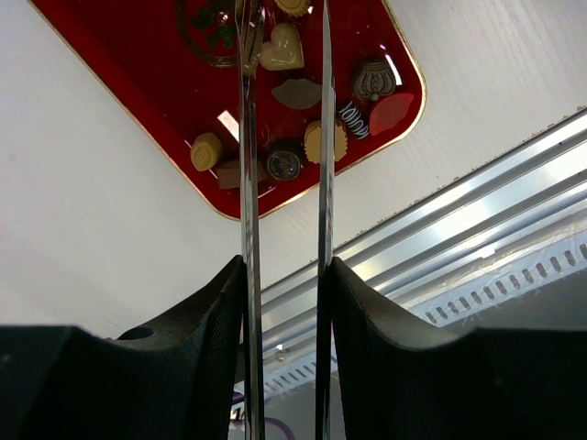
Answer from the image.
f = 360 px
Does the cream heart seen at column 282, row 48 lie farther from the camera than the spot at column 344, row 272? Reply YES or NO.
YES.
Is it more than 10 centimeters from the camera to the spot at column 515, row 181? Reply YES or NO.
YES.
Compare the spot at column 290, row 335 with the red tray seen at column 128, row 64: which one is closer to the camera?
The red tray seen at column 128, row 64 is closer.
